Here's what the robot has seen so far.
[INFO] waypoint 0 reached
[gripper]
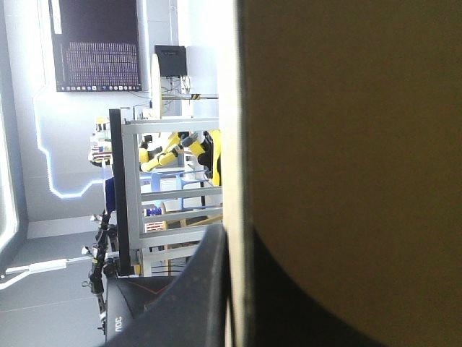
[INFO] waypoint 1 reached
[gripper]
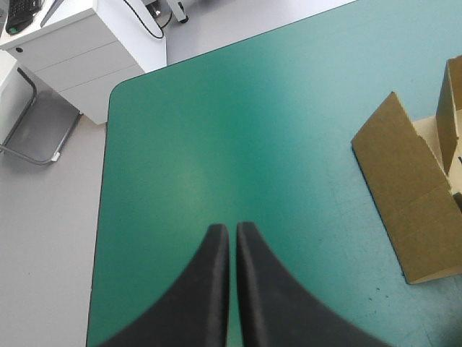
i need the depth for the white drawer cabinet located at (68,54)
around 132 centimetres
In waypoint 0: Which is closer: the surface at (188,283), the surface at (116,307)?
the surface at (188,283)
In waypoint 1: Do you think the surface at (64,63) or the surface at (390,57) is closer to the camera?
the surface at (390,57)
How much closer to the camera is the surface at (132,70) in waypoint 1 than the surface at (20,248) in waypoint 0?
332 centimetres
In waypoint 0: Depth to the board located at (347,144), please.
around 9 centimetres
